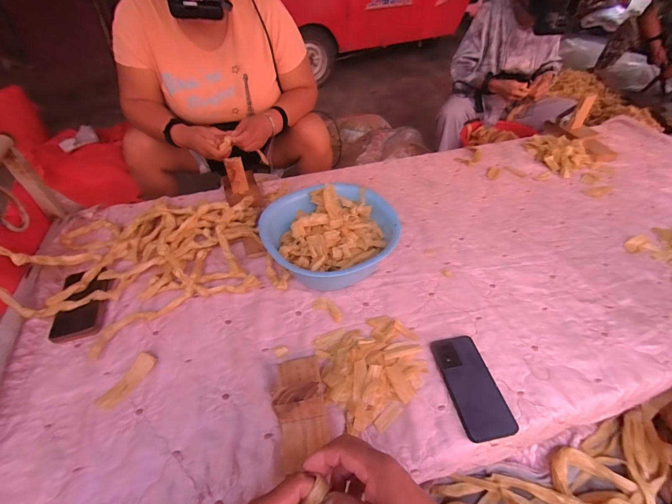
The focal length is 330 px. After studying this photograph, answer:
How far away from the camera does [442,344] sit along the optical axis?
1.892ft

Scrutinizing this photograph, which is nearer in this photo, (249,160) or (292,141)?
(292,141)

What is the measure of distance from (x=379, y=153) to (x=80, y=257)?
1118 millimetres

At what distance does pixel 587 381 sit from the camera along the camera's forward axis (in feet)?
1.762

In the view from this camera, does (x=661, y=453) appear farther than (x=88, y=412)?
Yes

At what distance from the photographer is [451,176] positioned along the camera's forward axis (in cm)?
96.0

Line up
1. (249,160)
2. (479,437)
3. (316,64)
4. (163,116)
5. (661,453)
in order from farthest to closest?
1. (316,64)
2. (249,160)
3. (163,116)
4. (661,453)
5. (479,437)

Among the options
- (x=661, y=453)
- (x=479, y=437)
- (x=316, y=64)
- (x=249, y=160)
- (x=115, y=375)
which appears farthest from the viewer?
(x=316, y=64)

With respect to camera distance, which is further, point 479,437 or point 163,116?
point 163,116

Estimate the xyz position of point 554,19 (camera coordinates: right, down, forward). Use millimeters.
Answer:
(705, -752, 1063)

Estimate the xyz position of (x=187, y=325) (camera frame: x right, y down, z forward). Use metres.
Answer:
(-0.285, 0.141, 0.637)

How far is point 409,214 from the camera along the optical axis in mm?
842

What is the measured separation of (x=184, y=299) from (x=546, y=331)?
69.9 centimetres

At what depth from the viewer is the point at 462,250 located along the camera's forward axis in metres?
0.750

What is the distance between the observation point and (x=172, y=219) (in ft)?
2.474

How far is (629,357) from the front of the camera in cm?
56.6

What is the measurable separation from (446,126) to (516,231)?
64.9 centimetres

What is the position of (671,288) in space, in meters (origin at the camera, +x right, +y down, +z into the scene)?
(0.684, 0.075, 0.662)

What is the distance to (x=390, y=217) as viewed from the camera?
0.681 meters

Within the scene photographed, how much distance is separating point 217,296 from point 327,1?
6.928 feet

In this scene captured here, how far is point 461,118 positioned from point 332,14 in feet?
4.458

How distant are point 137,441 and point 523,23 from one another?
161.1 centimetres

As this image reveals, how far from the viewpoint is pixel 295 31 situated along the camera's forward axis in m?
0.908
